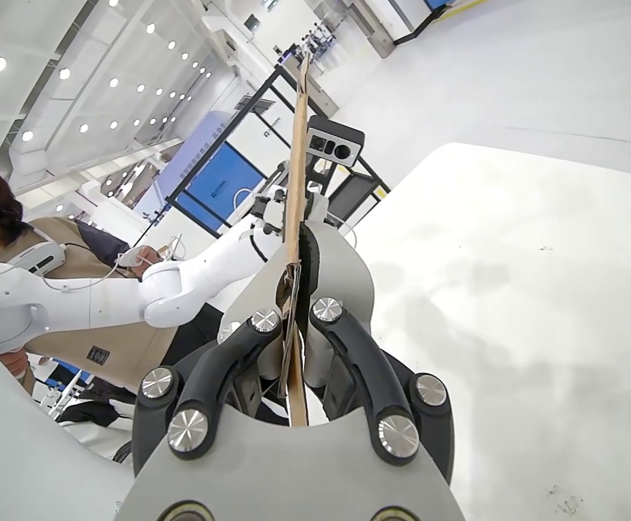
### I want to know how far the spot at pixel column 530, row 42 is from the spot at pixel column 99, row 155. [m] Leave out the unit.
5.93

### Of the two, the spot at pixel column 121, row 1 and the spot at pixel column 530, row 42, which is closest to the camera?
spot at pixel column 530, row 42

### How far from the spot at pixel column 154, row 59 is the spot at pixel column 466, row 281 in m? Leave out the unit.
6.00

